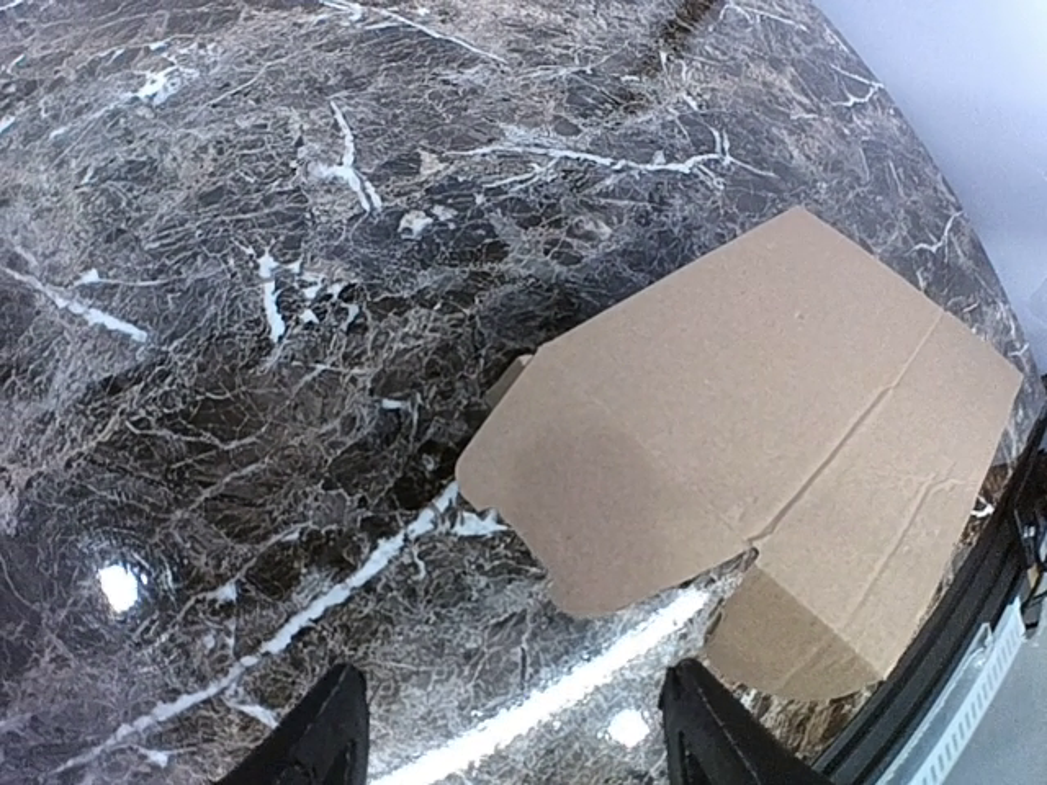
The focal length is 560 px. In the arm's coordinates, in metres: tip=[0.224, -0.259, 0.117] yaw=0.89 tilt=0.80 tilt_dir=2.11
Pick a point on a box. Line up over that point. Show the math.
Box: pixel (769, 426)
Spot straight below the gripper: (422, 633)
Offset right in the picture ~ 0.089 m
Offset up in the picture ~ 0.062 m
Picture right, in the arm's axes = (cos(yaw), sin(yaw)) = (cos(0.89), sin(0.89)) = (0.629, 0.777)
Picture up, in the arm's axes = (-sin(yaw), cos(yaw)) = (-0.777, 0.629)
Move = offset right * picture right + offset up * picture up = 0.089 * (0.629, 0.777) + 0.062 * (-0.777, 0.629) = (0.008, 0.108) m
Target = tip + move = (0.224, -0.259) + (0.008, 0.108) = (0.232, -0.151) m
Distance to move = sqrt(0.008**2 + 0.108**2) = 0.108 m
Lined up to begin with (within 0.02 m)? 0.108 >= 0.02, so no
